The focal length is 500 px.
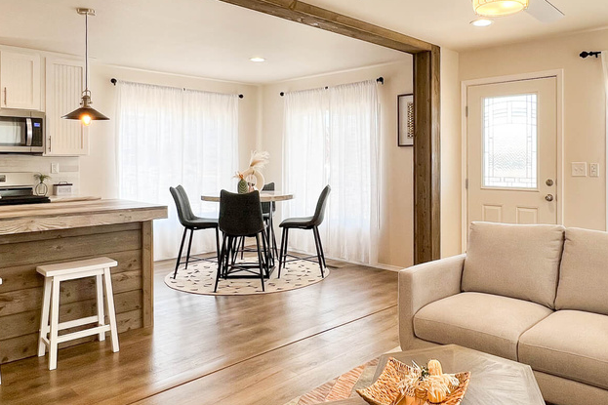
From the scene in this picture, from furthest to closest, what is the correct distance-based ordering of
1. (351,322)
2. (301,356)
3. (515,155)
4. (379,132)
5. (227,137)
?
(227,137)
(379,132)
(515,155)
(351,322)
(301,356)

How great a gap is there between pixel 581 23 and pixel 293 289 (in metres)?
3.59

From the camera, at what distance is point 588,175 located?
4.20 m

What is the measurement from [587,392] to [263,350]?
2.04m

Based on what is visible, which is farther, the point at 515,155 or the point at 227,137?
the point at 227,137

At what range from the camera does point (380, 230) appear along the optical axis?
238 inches

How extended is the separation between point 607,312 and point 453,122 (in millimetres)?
2921

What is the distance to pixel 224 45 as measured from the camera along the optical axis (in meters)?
5.16

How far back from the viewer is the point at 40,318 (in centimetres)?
351

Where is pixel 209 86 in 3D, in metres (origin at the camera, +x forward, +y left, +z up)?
(7.17, 1.29, 1.62)

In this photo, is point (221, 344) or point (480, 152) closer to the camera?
point (221, 344)

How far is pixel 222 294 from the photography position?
16.3ft

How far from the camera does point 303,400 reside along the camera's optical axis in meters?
2.67

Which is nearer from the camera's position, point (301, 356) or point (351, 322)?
point (301, 356)

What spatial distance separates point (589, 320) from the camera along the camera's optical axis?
238cm

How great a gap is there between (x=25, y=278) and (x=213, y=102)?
4.19m

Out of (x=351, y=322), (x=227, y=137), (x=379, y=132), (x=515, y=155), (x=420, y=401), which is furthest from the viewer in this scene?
(x=227, y=137)

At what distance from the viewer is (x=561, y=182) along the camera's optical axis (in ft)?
14.3

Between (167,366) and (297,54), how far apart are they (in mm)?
3595

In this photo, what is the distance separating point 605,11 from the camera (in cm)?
365

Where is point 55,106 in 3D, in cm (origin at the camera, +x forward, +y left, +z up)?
(566, 263, 102)

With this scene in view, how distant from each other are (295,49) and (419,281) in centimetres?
329

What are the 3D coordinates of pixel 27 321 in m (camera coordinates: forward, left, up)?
(3.47, 1.80, -0.79)
